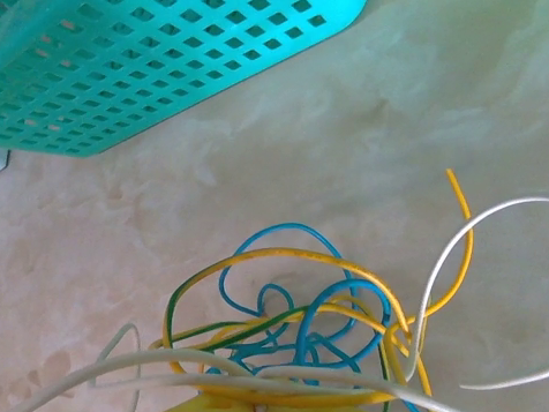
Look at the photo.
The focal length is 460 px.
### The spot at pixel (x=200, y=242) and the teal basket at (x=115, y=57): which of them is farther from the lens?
spot at pixel (x=200, y=242)

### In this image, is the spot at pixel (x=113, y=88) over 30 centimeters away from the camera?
No

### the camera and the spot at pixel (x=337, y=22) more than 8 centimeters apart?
Yes

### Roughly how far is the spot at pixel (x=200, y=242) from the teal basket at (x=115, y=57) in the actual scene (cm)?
8.7

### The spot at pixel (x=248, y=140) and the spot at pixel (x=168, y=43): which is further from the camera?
spot at pixel (x=248, y=140)

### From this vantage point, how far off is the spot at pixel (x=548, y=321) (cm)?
13.2

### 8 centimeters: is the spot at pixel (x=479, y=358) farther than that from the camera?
Yes

